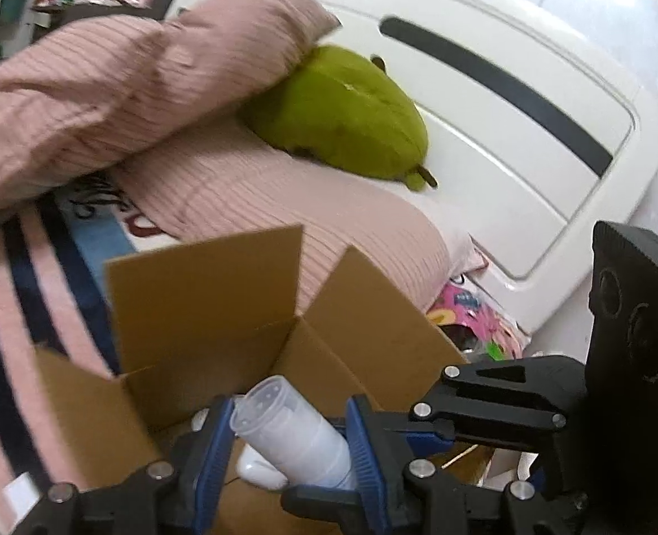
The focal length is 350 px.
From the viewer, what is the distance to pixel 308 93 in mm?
512

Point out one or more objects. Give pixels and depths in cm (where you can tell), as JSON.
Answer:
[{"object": "green plush", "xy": [343, 113], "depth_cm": 51.0}, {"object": "clear cap", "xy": [292, 435]}, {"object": "white headboard", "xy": [546, 119], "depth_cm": 49.9}, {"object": "open cardboard box", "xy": [202, 294], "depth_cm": 18.4}]

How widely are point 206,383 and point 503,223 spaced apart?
570 millimetres

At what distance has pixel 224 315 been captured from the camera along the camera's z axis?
0.202m

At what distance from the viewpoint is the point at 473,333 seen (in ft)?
1.333

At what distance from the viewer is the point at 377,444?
0.084 m

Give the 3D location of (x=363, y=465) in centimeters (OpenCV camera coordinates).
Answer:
(1.1, 5.3, 8.3)

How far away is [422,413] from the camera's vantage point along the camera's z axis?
0.390 feet

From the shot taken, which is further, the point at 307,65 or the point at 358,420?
the point at 307,65

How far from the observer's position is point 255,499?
0.735ft

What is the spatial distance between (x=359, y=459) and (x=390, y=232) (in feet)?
1.218

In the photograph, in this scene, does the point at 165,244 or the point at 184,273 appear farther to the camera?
the point at 165,244

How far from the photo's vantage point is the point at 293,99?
51.6 cm

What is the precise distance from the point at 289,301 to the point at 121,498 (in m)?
0.191

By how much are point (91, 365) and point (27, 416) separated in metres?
0.080

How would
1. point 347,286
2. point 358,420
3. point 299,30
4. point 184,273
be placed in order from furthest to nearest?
point 299,30 → point 347,286 → point 184,273 → point 358,420

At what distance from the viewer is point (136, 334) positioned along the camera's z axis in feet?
0.518

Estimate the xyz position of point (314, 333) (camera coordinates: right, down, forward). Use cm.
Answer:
(-1.1, 4.8, 24.8)
